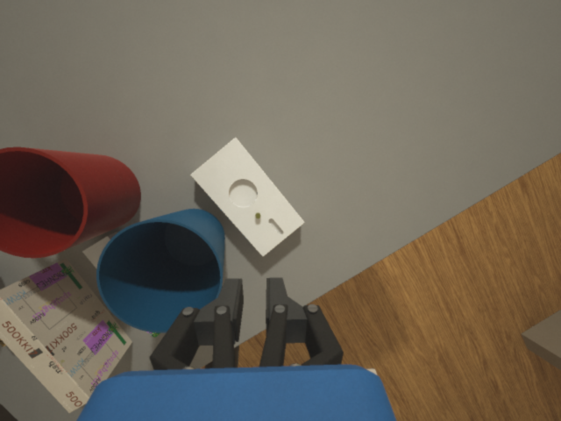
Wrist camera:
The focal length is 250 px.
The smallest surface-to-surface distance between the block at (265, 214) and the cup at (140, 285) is 0.014 m.
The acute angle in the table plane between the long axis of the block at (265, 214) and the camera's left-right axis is 51°.
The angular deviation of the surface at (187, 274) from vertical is 5°.
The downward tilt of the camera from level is 79°.
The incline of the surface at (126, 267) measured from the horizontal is 85°.
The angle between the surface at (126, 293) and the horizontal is 85°.
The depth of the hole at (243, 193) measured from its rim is 0.006 m.
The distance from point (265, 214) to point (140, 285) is 0.148 m.
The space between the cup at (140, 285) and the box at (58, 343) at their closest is 0.098 m.
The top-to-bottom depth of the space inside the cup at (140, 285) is 0.119 m.
